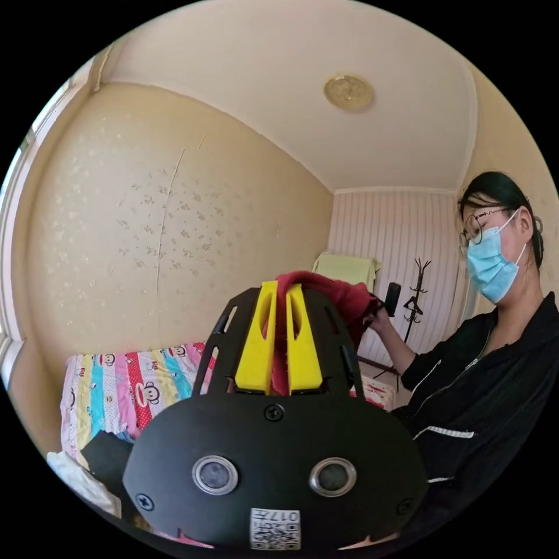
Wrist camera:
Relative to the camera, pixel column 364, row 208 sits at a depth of 8 ft.
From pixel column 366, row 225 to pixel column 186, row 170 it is 9 ft.
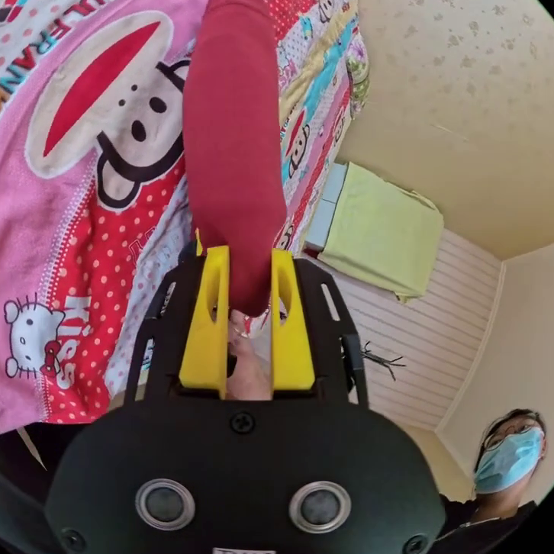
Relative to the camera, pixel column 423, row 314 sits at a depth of 7 ft.
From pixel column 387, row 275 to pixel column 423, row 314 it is 3 ft.
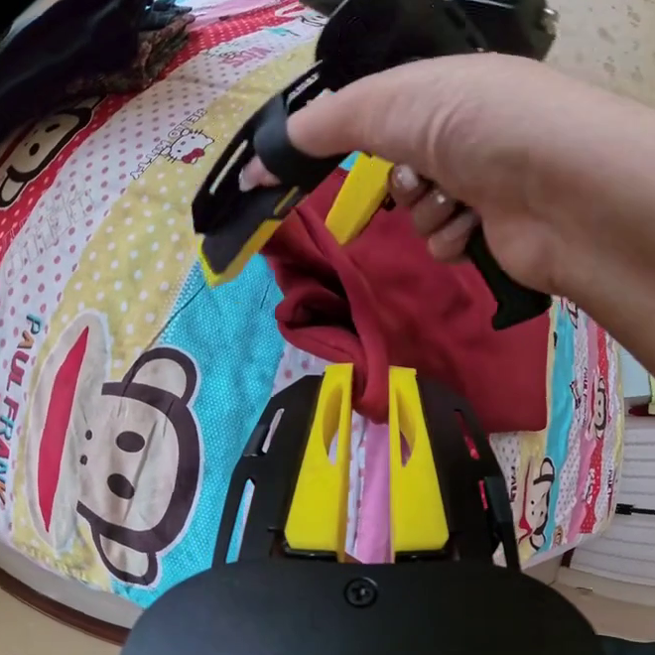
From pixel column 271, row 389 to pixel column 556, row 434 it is 2 ft.
